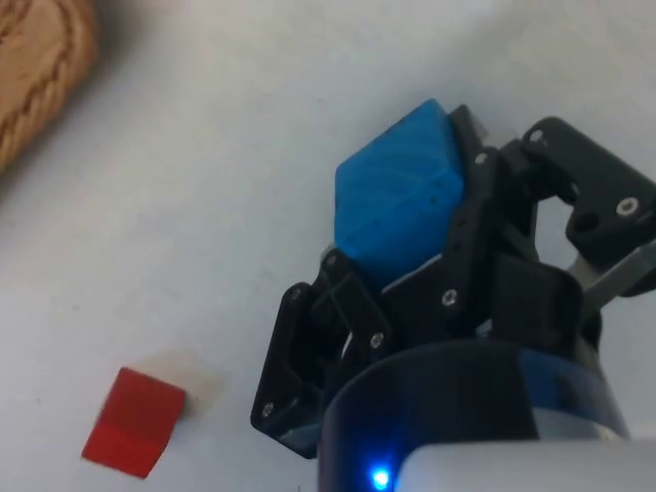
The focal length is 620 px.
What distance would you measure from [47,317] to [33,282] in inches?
1.22

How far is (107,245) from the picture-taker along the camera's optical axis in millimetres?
377

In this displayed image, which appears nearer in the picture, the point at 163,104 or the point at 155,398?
the point at 163,104

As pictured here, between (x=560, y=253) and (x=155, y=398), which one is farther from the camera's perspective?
(x=155, y=398)

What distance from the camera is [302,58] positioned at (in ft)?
0.970

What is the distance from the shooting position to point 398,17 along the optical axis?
281 mm

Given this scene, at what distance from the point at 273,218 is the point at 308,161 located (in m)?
0.044

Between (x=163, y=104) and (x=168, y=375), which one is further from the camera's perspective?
(x=168, y=375)

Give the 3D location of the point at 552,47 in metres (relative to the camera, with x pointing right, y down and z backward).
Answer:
(0.101, -0.095, -0.286)

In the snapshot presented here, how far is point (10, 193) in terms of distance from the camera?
357mm

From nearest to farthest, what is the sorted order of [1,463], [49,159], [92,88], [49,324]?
[92,88], [49,159], [49,324], [1,463]

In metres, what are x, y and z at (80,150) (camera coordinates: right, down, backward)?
(-0.133, -0.057, -0.335)

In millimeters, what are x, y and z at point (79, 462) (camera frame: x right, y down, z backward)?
(-210, 172, -527)

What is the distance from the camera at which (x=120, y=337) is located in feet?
1.402

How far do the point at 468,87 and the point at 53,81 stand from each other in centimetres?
18.3

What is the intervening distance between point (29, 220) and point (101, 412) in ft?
0.448

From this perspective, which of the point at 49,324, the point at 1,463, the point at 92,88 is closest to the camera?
the point at 92,88

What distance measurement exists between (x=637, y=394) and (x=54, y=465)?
18.18 inches

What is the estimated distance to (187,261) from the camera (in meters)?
0.381

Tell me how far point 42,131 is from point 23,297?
0.429ft

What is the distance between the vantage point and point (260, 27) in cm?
28.7

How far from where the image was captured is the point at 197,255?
0.377m

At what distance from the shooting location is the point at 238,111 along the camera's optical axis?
315 millimetres
